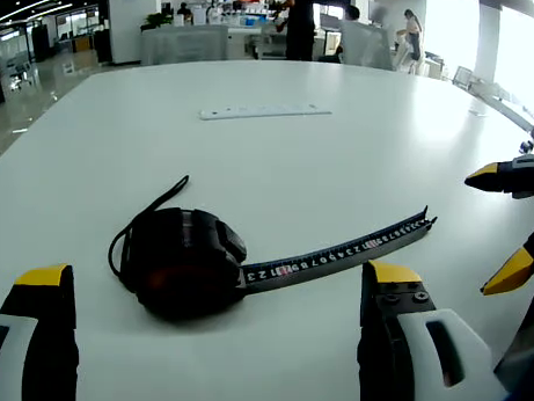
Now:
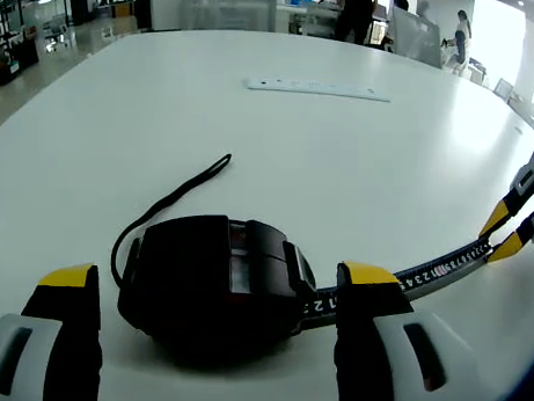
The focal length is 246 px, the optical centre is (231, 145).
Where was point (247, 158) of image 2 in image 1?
[204, 178]
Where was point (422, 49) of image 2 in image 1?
[375, 53]
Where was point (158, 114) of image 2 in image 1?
[128, 148]
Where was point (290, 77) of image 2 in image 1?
[239, 103]
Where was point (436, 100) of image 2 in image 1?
[380, 103]
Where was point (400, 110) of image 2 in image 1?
[341, 119]
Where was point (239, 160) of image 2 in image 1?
[196, 179]
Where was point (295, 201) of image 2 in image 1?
[243, 205]
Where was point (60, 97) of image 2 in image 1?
[40, 139]
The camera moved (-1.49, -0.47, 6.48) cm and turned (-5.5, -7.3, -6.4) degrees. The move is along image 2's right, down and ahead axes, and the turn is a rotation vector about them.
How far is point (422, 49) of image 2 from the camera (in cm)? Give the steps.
In image 1: (375, 53)
Lens distortion: too large to triangulate
Estimated depth ≈ 105.7 cm
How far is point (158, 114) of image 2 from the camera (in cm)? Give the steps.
In image 1: (128, 148)
Lens distortion: too large to triangulate
Estimated depth ≈ 32.1 cm
